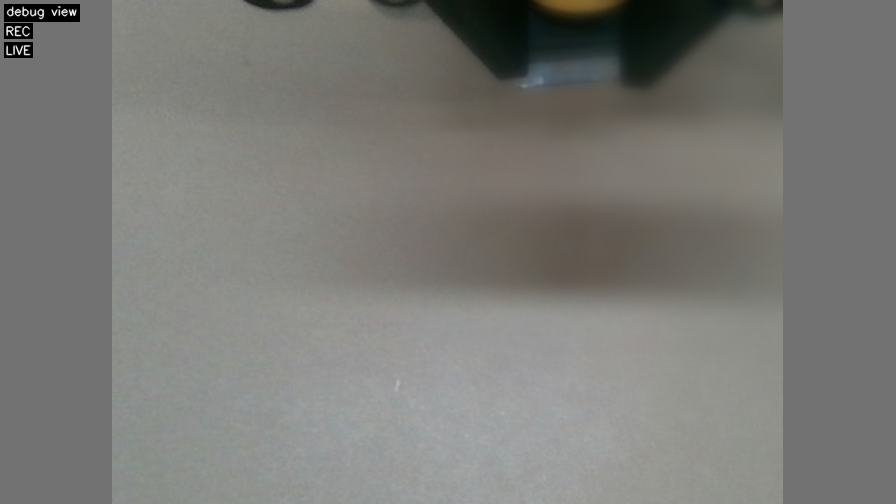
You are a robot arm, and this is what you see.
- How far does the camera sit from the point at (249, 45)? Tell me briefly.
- Its depth is about 0.247m.
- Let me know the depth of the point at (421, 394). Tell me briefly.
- Approximately 0.223m.
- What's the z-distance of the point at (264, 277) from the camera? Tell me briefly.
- It's 0.234m away.
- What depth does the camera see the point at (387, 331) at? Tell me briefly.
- Roughly 0.227m.
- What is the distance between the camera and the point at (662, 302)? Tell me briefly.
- Estimated at 0.218m.
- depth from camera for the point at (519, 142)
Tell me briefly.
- It's 0.231m away.
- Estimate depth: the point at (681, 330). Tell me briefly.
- About 0.216m from the camera.
